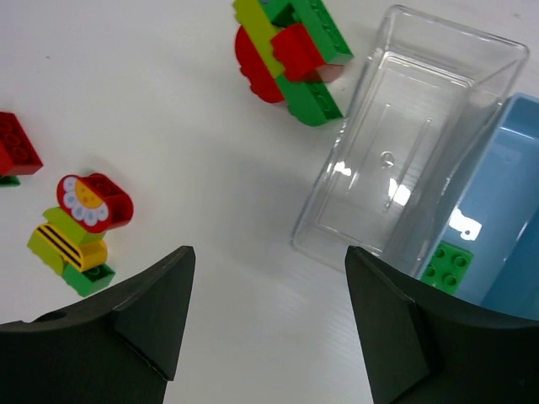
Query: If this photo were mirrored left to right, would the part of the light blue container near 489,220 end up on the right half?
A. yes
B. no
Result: B
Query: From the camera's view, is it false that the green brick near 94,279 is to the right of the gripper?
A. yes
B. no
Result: A
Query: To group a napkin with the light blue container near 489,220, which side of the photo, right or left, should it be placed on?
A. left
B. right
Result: B
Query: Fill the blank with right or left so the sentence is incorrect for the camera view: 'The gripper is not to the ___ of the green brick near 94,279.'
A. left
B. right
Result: B
